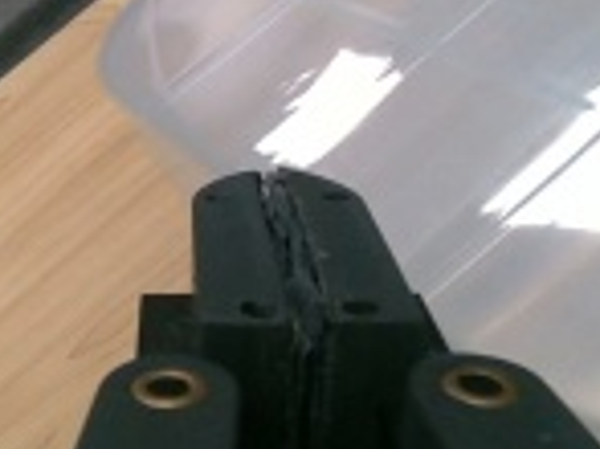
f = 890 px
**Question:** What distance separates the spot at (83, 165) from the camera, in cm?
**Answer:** The spot at (83, 165) sits about 44.4 centimetres away.

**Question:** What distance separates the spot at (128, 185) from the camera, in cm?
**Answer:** The spot at (128, 185) sits about 42.8 centimetres away.

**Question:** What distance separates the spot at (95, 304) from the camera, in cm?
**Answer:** The spot at (95, 304) sits about 39.8 centimetres away.

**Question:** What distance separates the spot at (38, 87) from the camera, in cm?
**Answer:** The spot at (38, 87) sits about 48.3 centimetres away.

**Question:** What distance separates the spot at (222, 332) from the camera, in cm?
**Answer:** The spot at (222, 332) sits about 8.1 centimetres away.

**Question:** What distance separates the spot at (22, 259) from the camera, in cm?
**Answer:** The spot at (22, 259) sits about 42.2 centimetres away.

